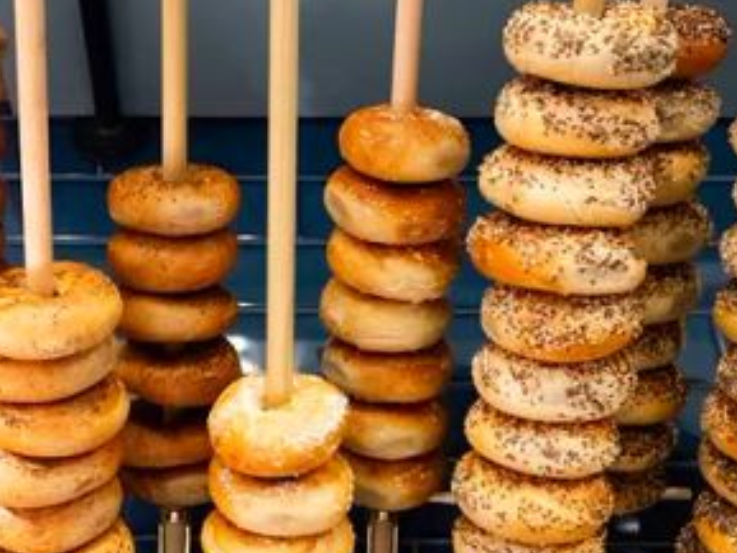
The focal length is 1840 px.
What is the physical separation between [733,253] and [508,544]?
0.24 meters

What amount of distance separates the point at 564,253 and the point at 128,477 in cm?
42

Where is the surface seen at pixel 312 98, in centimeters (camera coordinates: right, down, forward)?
(-5, -17, 173)

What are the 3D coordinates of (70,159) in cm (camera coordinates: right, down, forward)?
(-28, -11, 170)

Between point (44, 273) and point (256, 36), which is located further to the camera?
point (256, 36)

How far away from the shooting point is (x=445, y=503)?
1.51 m

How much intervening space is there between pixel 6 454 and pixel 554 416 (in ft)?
1.11

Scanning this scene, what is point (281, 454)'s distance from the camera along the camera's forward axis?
43.3 inches

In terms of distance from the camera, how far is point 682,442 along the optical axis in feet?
5.15

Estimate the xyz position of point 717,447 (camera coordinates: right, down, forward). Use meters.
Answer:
(0.22, 0.11, 1.20)

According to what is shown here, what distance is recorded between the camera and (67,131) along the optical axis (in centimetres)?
173

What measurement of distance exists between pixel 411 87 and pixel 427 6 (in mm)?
474

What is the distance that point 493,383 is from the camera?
1.14 metres

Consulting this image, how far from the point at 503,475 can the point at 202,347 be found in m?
0.24

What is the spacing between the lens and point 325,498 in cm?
113

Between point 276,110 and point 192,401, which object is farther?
point 192,401

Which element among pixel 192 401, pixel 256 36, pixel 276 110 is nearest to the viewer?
pixel 276 110

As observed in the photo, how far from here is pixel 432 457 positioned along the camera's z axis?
133 cm

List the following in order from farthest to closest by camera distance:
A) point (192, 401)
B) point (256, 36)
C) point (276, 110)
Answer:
point (256, 36) → point (192, 401) → point (276, 110)

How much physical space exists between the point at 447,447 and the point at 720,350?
0.26 metres

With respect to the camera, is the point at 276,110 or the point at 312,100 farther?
the point at 312,100

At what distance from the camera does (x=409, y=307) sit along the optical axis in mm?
1239

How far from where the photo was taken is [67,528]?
1.15 metres
